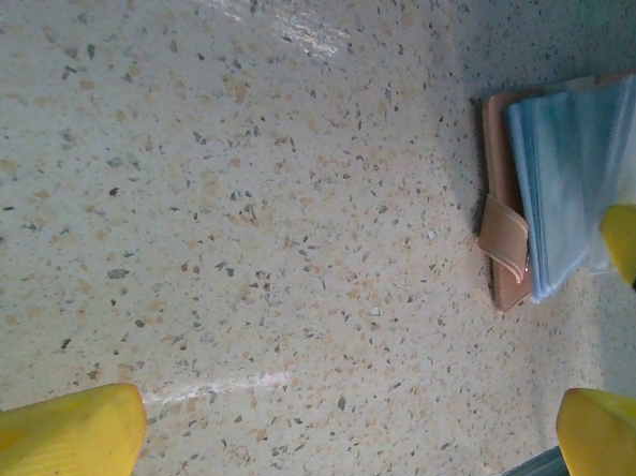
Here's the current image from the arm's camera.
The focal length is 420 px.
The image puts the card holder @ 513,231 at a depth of 7.4 in.
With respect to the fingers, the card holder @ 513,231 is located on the right.
